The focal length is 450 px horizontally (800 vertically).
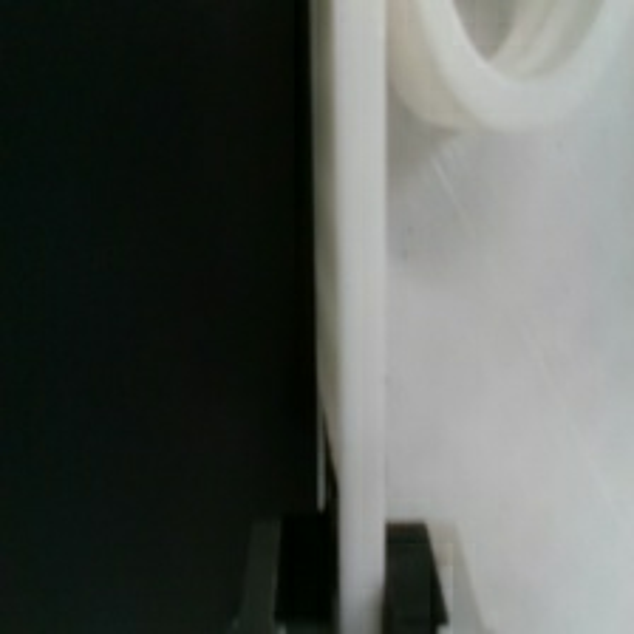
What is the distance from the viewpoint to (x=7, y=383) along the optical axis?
0.293ft

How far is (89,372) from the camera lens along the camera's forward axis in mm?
91

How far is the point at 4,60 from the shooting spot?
8.0 centimetres

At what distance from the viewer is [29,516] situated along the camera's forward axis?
94 millimetres

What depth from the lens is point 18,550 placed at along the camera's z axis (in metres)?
0.095

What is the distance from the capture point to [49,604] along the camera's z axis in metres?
0.098

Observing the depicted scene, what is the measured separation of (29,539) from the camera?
95 mm

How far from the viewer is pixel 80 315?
0.294 ft
